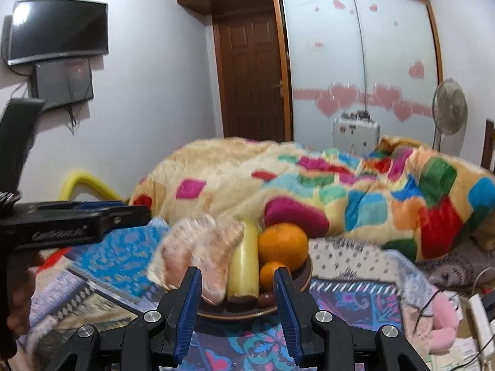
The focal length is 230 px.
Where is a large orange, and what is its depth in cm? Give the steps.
Location: (283, 241)
Edges: (258, 238), (308, 251)
Apparent span = sqrt((308 - 258)**2 + (251 - 238)**2) = 52 px
True span ~ 6.2 cm
Depth = focal length * true span / apparent span = 230 * 6.2 / 52 = 27.4 cm
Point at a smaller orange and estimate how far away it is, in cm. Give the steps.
Location: (267, 271)
Edges: (261, 286), (279, 262)
Apparent span = sqrt((279 - 261)**2 + (286 - 262)**2) = 30 px
True span ~ 3.3 cm
Depth = focal length * true span / apparent span = 230 * 3.3 / 30 = 25.3 cm
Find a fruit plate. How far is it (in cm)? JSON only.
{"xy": [228, 311], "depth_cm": 23.1}
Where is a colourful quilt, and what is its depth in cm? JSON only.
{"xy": [410, 198], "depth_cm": 47.9}
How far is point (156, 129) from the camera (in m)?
1.763
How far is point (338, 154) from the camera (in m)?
0.956
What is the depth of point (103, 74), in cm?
110.3
